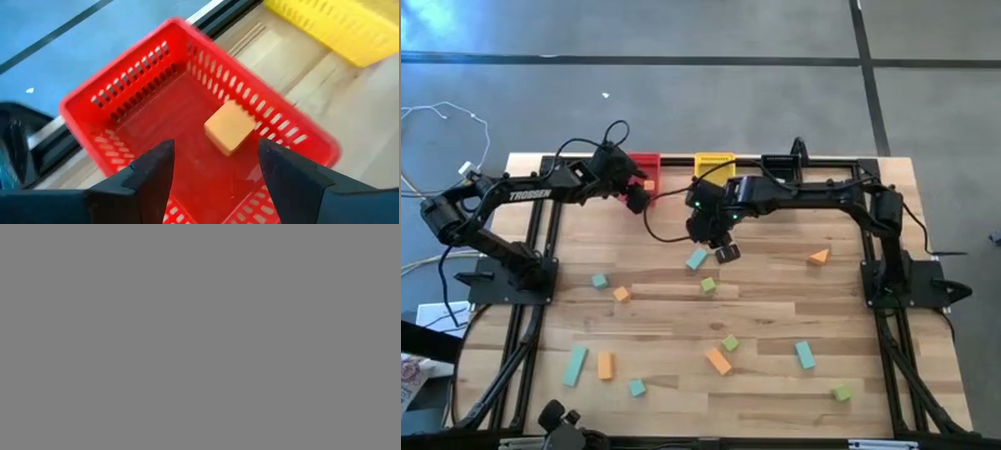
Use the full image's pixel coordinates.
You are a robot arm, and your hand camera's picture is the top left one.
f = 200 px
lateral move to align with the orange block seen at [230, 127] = Right: 1.2 centimetres
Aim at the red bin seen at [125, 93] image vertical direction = Up
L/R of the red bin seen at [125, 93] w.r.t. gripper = Left
